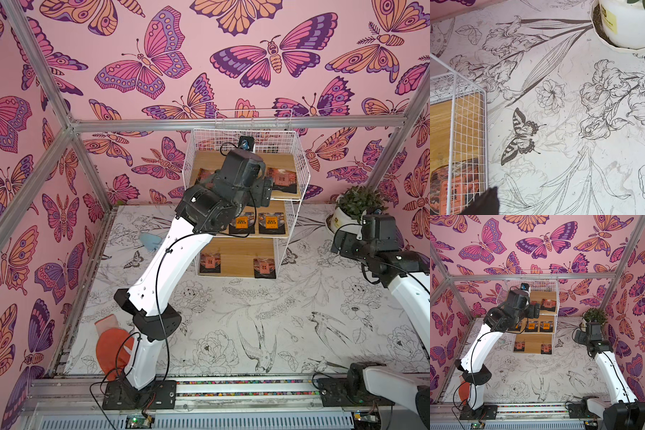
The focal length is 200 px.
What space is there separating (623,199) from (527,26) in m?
0.358

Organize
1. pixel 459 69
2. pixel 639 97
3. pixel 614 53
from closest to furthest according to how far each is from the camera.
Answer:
pixel 639 97 → pixel 614 53 → pixel 459 69

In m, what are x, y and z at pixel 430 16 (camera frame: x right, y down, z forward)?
(-0.241, -0.203, 0.546)

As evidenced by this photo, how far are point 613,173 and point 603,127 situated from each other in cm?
6.9

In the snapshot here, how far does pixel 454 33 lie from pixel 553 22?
0.220 metres

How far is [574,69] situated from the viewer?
0.376 metres

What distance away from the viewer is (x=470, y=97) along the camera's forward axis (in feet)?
1.379

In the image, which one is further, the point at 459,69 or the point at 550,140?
the point at 459,69

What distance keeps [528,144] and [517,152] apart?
0.020 metres

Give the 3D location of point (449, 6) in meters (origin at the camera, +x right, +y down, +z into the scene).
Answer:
(-0.196, -0.222, 0.526)

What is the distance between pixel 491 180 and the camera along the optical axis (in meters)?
0.374

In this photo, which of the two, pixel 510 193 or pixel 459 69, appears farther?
pixel 459 69

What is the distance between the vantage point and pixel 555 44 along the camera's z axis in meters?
0.404

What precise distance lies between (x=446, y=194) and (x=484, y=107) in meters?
0.136

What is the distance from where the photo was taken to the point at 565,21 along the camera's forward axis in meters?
0.412

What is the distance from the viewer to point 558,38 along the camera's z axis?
1.333 feet

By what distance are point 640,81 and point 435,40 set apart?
444mm

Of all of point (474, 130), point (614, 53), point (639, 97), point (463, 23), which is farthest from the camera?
point (463, 23)

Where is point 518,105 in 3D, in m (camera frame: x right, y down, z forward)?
(-0.030, -0.005, 0.394)

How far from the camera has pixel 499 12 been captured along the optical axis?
1.553 feet

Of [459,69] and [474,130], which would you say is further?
[459,69]

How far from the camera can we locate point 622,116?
0.322 m

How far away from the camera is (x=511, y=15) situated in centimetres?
46.1
